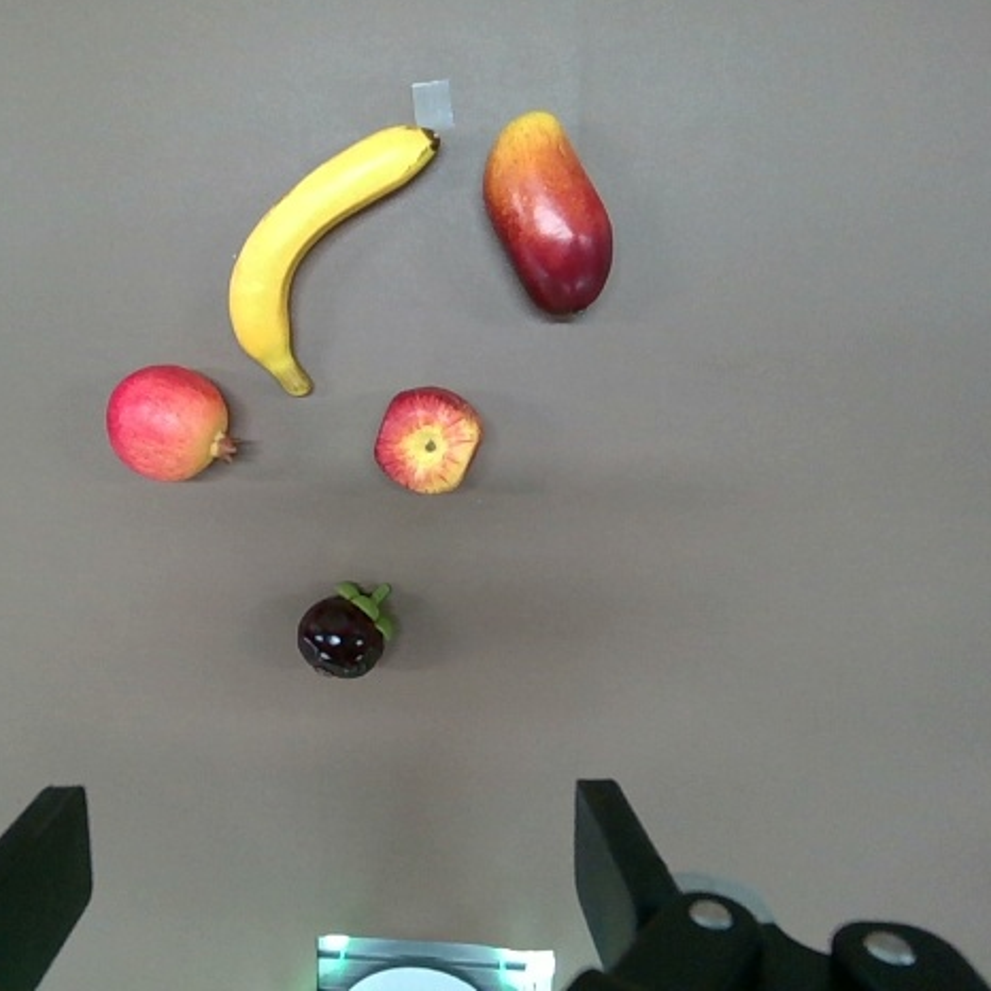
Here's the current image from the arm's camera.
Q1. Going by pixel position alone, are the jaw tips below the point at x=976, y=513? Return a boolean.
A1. True.

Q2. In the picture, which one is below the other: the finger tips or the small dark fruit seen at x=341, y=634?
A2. The finger tips.

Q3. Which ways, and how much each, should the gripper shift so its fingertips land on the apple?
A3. 0.034 meters right, then 0.061 meters up, then 0.356 meters forward.

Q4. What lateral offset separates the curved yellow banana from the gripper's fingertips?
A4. 0.062 meters left.

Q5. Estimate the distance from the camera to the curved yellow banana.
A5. 0.515 meters.

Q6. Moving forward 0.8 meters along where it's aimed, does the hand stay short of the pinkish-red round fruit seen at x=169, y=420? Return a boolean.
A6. False

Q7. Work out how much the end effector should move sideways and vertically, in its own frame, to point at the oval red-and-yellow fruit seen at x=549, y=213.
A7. 0.104 meters right, then 0.195 meters up.

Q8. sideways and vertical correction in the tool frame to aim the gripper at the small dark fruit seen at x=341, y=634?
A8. 0.023 meters left, then 0.071 meters down.

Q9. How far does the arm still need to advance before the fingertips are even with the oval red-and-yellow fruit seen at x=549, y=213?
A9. 0.336 meters.

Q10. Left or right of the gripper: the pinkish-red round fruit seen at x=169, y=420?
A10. Left.

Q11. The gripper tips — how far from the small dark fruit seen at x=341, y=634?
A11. 0.400 meters.

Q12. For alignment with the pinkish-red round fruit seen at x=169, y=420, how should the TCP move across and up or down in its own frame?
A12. 0.129 meters left, then 0.075 meters up.

